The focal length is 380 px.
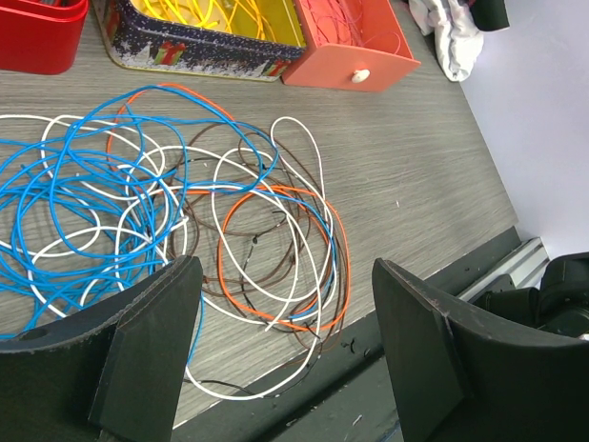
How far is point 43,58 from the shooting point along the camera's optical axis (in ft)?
0.78

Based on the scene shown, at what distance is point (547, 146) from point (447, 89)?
208 mm

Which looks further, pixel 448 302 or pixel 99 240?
pixel 99 240

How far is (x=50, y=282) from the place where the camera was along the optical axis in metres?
0.21

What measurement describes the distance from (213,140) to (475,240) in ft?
1.39

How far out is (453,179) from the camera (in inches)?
22.46

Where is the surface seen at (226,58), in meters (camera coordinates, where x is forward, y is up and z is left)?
(0.320, 0.139, 0.058)

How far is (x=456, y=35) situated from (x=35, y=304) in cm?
70.9

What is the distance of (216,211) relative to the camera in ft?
0.98

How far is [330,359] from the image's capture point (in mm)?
341

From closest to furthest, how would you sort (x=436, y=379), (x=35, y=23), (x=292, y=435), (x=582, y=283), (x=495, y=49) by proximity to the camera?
(x=436, y=379)
(x=35, y=23)
(x=292, y=435)
(x=582, y=283)
(x=495, y=49)

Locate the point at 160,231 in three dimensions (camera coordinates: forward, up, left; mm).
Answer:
(262, -7, 94)

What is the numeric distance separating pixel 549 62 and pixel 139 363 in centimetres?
80.2

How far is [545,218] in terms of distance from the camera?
696 millimetres

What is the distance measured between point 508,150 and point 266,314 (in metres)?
0.64

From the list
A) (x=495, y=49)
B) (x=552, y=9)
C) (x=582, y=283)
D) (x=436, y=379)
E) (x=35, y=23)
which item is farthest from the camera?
(x=495, y=49)

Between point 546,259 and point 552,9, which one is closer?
point 552,9

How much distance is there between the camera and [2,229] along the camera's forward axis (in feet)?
0.69

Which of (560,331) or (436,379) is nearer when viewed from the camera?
(436,379)

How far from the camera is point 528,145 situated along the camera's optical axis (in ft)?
2.25

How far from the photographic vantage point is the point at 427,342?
9.0 centimetres

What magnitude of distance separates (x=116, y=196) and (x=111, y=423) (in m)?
0.20

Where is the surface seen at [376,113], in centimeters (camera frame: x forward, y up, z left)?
(49.4, 14.2, -10.9)
